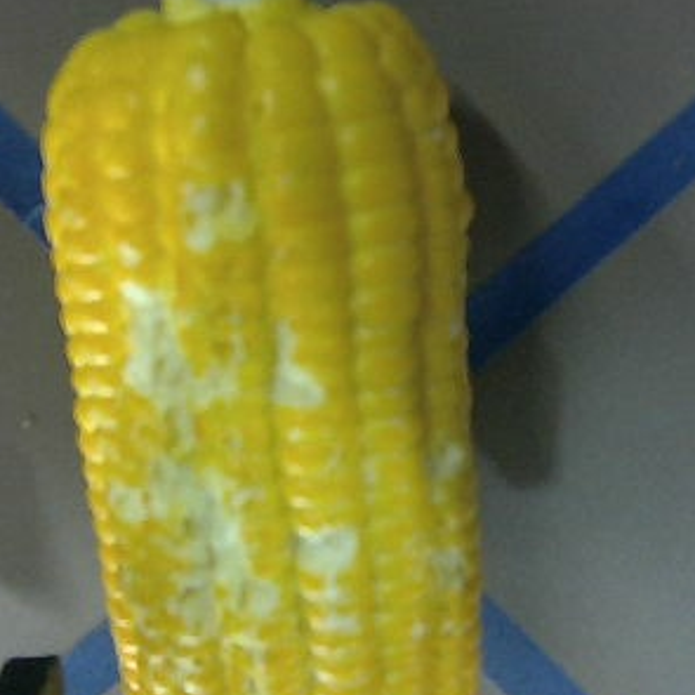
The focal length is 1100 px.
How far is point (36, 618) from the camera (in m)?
0.186
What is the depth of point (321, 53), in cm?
11.8
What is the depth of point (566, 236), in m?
0.172
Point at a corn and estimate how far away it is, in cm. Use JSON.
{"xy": [260, 206], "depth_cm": 11.6}
